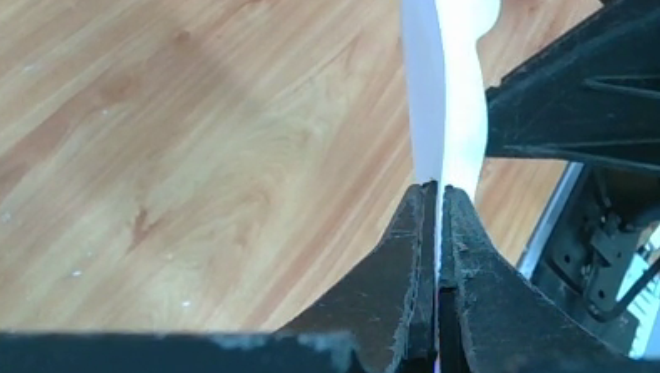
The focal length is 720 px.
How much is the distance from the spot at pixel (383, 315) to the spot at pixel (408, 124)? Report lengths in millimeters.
Approximately 407 mm.
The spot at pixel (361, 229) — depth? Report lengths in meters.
The depth is 0.446 m.
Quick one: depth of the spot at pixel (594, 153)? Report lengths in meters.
It's 0.186 m away.
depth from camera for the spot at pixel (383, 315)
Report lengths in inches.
Depth: 3.3 in.
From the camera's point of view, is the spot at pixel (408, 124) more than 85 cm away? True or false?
False
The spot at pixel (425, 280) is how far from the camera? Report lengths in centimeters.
9.6 cm, roughly.
